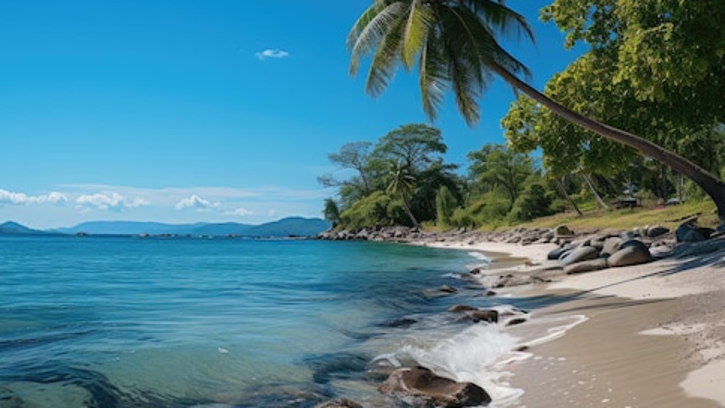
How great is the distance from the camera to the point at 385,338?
9564 mm

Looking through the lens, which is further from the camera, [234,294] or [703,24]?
[234,294]

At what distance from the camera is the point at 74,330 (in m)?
10.1

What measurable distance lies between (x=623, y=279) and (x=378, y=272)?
12197 millimetres

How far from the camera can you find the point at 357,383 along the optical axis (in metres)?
6.77

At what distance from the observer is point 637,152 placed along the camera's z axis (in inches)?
781

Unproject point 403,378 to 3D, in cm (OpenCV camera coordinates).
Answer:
(48, 200, 624)

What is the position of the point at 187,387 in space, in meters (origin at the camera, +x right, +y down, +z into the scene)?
(-2.07, 2.18, 6.59)

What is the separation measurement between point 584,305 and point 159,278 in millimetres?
18118

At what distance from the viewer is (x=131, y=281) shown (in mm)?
21444

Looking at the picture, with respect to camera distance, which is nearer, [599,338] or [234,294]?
[599,338]

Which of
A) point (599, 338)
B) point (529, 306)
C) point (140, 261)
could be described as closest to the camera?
point (599, 338)

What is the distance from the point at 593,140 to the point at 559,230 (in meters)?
15.9

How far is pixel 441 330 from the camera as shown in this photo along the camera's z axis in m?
9.81

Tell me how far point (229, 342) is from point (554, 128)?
1535 cm

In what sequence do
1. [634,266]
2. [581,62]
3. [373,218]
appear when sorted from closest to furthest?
[634,266] → [581,62] → [373,218]

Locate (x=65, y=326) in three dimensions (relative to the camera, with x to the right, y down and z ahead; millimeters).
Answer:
(-5654, 2316, 10625)

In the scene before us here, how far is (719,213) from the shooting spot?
1537 centimetres

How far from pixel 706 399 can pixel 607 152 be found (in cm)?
1628

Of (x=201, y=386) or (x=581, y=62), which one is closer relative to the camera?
(x=201, y=386)

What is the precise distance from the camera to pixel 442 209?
68.4 m

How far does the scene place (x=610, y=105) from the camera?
17208 millimetres

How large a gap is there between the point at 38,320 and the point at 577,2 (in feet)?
54.6
